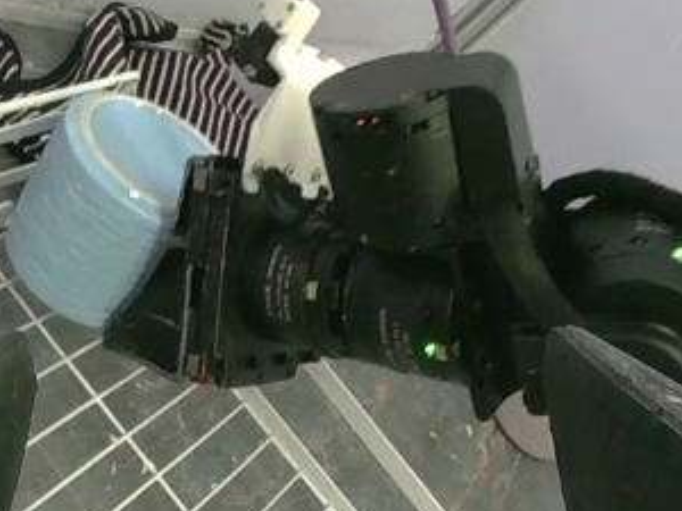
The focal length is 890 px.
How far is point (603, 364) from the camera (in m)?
0.123
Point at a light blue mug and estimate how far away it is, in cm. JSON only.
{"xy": [94, 212], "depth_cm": 40.6}
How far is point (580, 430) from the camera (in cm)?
12.9
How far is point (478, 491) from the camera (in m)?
0.696
